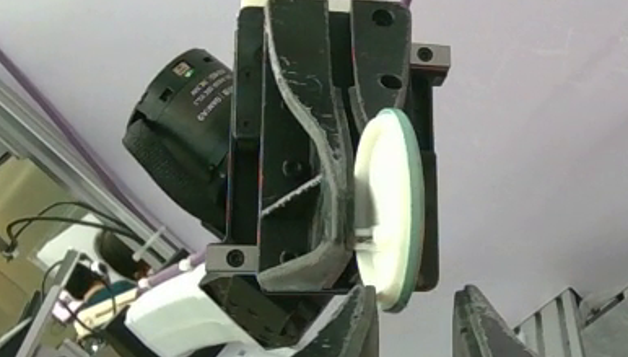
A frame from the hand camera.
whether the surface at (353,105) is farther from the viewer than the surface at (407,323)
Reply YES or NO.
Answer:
NO.
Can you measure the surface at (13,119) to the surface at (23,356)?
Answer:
9.7 in.
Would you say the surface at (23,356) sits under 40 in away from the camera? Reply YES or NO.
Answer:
YES.
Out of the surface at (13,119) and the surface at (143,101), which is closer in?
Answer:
The surface at (143,101).
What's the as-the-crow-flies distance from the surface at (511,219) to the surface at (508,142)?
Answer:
3.3 in.
